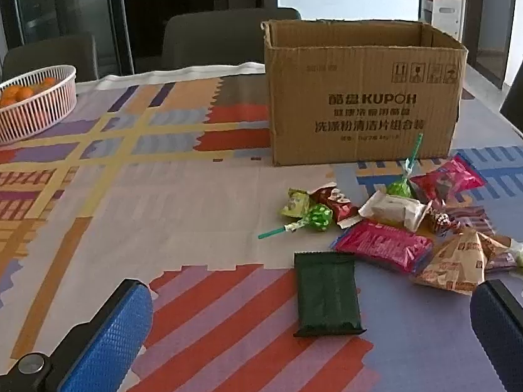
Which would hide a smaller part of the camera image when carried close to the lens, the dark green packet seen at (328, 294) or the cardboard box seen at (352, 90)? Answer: the dark green packet
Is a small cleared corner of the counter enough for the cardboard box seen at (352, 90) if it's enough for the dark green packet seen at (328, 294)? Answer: no
